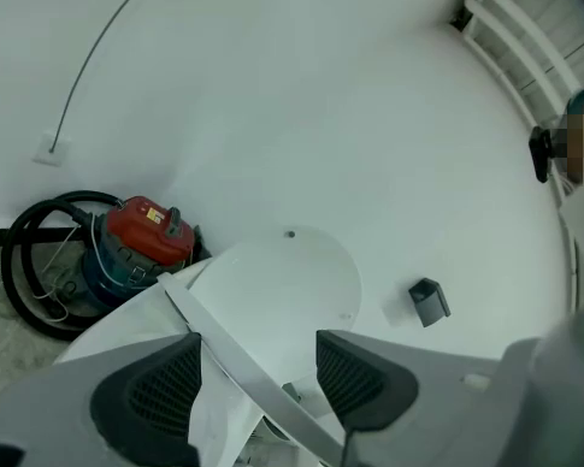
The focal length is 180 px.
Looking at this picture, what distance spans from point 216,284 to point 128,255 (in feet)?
0.948

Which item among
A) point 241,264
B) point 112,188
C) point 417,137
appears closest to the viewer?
point 241,264

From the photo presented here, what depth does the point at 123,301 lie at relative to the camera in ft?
1.401

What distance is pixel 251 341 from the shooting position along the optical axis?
0.398m

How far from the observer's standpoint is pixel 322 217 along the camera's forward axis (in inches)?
30.16

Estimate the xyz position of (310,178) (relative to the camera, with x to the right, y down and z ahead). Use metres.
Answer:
(0.079, -0.233, 0.770)

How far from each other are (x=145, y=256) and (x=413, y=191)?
1051mm

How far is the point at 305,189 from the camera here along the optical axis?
77.1 cm

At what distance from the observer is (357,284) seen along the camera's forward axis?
44.8 cm

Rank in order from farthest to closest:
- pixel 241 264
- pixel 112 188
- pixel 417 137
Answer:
pixel 417 137 → pixel 112 188 → pixel 241 264

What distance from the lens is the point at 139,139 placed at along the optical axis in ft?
1.452

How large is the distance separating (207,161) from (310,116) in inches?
20.71

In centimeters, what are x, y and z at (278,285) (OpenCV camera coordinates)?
(-3.0, 12.6, 42.6)

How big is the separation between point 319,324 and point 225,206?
2.068 feet

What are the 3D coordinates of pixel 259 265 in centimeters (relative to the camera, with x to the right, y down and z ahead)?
(-7.6, 7.6, 42.1)

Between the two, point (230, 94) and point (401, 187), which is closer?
point (230, 94)

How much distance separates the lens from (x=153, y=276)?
44.9 centimetres

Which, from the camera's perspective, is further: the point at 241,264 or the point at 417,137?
the point at 417,137

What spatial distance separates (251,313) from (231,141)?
2.504 ft

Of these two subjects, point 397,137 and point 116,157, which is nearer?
point 116,157

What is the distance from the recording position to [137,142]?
1.478 ft

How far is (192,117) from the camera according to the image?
0.544 m

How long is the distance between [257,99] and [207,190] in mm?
475
